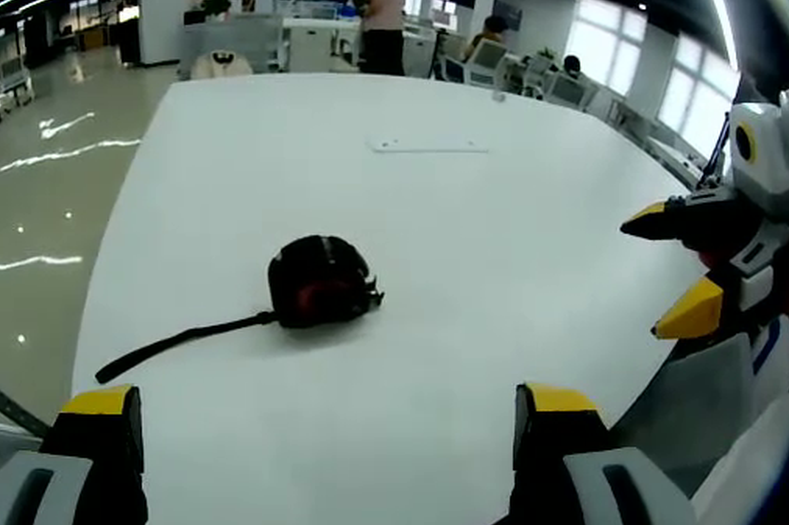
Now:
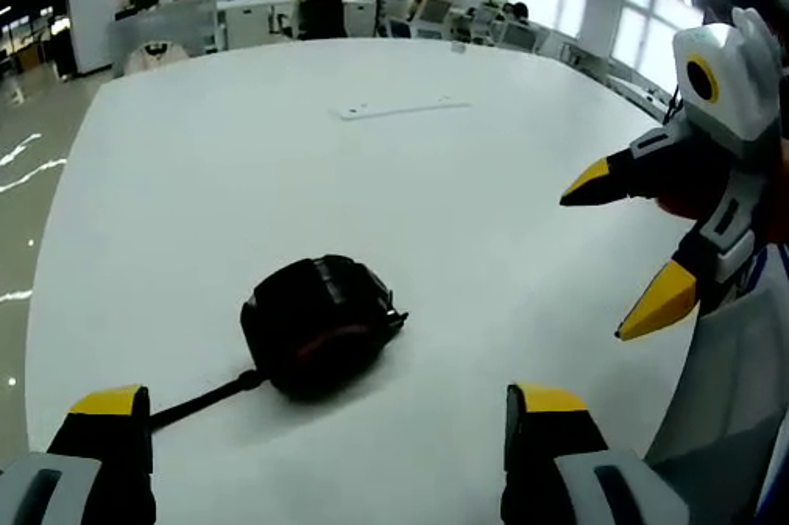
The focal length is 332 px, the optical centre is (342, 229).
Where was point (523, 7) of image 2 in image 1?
[574, 60]
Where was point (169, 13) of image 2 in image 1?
[237, 25]
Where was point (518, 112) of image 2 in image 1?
[535, 163]
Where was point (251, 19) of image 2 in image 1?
[315, 40]
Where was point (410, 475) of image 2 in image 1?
[362, 409]
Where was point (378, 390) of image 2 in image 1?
[353, 344]
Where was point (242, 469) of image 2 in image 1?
[242, 378]
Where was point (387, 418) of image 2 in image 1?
[355, 364]
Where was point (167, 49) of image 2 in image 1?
[233, 60]
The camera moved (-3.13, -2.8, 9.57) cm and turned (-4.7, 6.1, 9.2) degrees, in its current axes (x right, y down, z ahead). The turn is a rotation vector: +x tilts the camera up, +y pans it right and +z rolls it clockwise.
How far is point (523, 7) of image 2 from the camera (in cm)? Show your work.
In image 1: (574, 60)
Lens distortion: too large to triangulate
Estimated depth ≈ 274.3 cm
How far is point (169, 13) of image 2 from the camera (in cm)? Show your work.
In image 1: (237, 25)
Lens distortion: too large to triangulate
Estimated depth ≈ 115.2 cm
